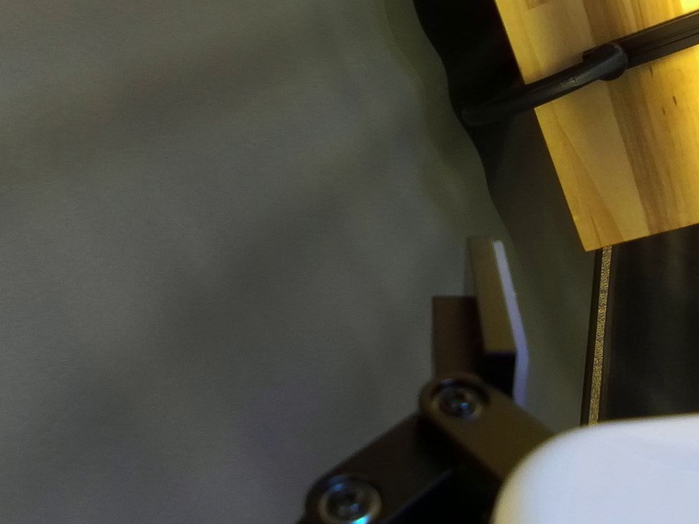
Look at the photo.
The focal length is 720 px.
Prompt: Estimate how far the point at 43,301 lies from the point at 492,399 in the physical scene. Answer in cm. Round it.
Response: Just about 24cm.

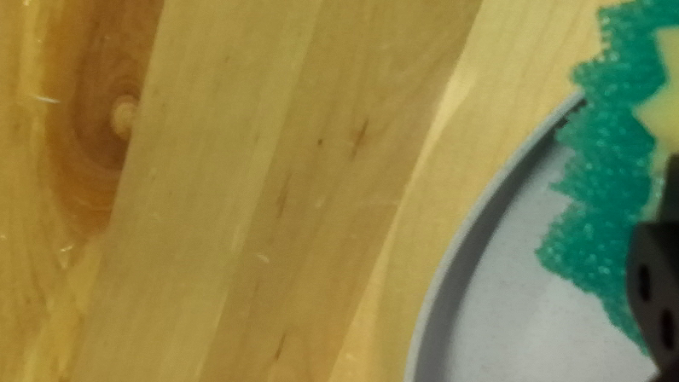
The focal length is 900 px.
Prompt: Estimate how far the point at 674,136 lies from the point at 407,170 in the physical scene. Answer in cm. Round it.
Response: Just about 10cm.

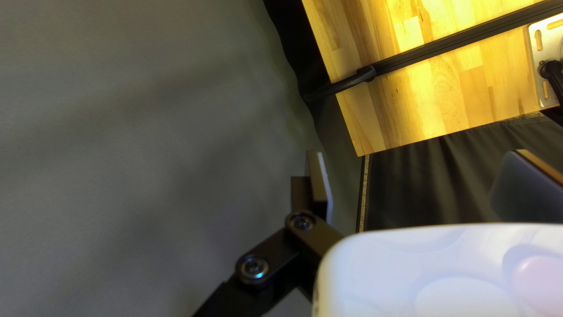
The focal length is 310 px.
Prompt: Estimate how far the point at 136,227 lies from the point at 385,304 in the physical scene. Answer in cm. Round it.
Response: Just about 26cm.

